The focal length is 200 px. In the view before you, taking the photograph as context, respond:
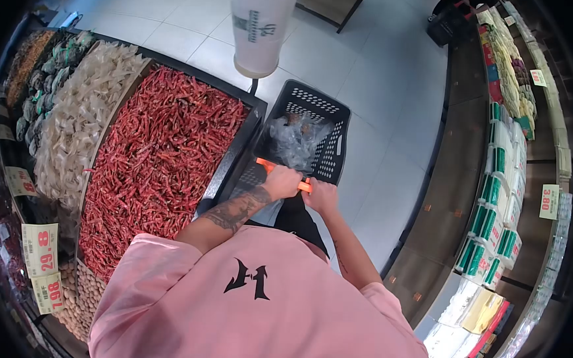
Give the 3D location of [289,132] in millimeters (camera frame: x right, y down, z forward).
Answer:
(20, -270, 1150)

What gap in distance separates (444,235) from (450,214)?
0.179 m

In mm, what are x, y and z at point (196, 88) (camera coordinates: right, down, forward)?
(-256, -258, 494)

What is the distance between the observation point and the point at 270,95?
4.819ft

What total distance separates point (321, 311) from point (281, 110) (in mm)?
1185

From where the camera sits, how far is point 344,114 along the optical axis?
39.34 inches

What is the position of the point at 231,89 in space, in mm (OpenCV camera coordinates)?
(-152, -250, 511)

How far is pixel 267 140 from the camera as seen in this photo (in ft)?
3.959

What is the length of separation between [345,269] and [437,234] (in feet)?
4.739

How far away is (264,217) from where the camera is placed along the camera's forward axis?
1445 millimetres

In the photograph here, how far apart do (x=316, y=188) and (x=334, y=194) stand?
5.7 centimetres

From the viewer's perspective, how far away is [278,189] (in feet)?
1.749

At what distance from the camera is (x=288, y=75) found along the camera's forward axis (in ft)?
4.759

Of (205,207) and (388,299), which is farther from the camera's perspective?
(205,207)

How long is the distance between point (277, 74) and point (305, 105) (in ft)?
1.575

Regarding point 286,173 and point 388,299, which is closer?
point 388,299

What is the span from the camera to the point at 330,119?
113.6 cm

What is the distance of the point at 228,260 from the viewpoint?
260 millimetres

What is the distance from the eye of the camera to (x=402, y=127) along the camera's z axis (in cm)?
166.5

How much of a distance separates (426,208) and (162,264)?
195.0cm
